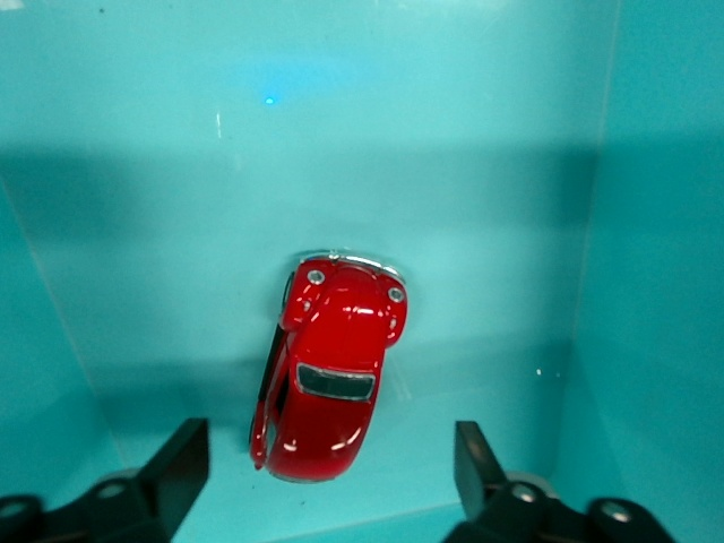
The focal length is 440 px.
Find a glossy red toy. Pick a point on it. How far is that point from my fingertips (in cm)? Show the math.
Where the fingertips would meet: at (335, 432), depth ≈ 16.4 cm
Glossy red toy: at (345, 300), depth ≈ 16.0 cm
Forward = object depth − fingertip depth = 16.0 − 16.4 = -0.4 cm
Right of the fingertips ≈ 0.4 cm
Down from the fingertips ≈ -5.0 cm
Straight-line distance = √(forward² + right² + down²) = √((-0.4)² + 0.4² + (-5.0)²) = 5.0 cm
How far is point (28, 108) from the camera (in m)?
0.137
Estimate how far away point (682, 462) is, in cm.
16.1
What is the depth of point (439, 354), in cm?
20.5
